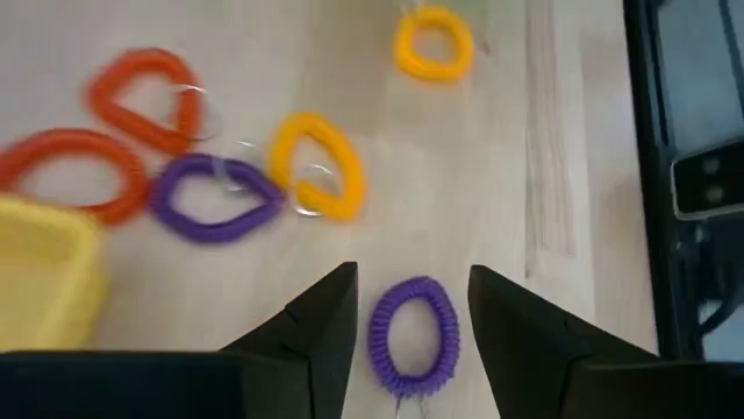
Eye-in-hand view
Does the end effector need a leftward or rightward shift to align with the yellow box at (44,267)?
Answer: left
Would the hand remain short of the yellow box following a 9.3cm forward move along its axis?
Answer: No.
